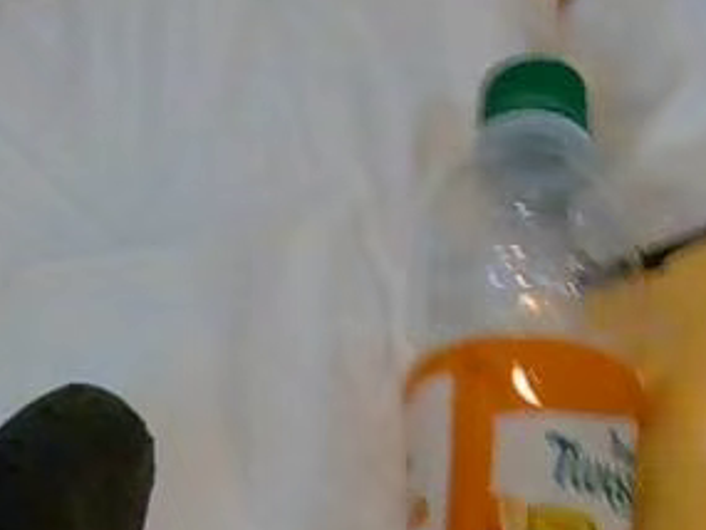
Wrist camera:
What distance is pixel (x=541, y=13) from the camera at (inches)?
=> Close to 11.7 inches.
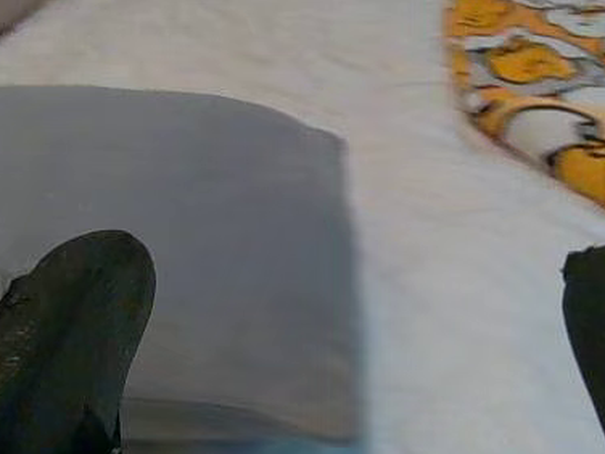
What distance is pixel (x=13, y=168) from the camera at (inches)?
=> Close to 12.5 inches.
